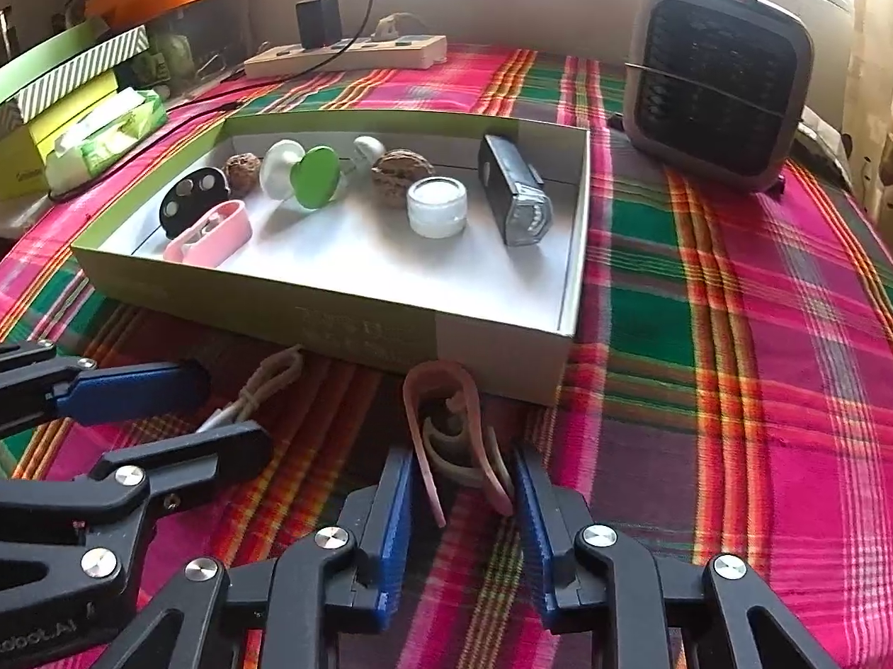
Prompt: If the image were flipped so that up becomes down, which side of the white cap seen at (x=436, y=200) would the pink clip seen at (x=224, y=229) be on, right or left?
Response: left

Prompt: Poking the pink clip so it moves toward the image's vertical centre line: left or right side?
Response: left

